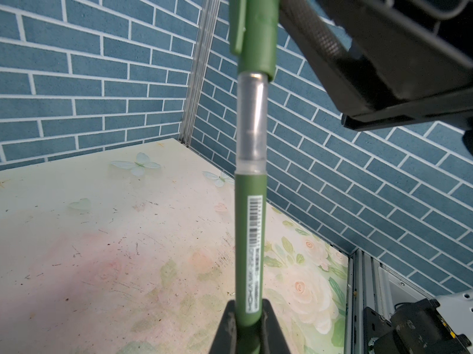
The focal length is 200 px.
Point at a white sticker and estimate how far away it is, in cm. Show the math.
Location: (253, 199)
Edges: (253, 313), (255, 195)
Size in the image = √((255 − 253)² + (313 − 195)²) = 118 px
True size ≈ 4.4 cm
Depth = focal length × true size ÷ size in the image = 200 × 4.4 ÷ 118 = 7.5 cm
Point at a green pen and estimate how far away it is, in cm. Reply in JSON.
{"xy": [253, 32], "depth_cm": 6.0}
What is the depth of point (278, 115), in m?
0.61
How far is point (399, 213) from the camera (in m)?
0.55
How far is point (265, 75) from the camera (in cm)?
6.4
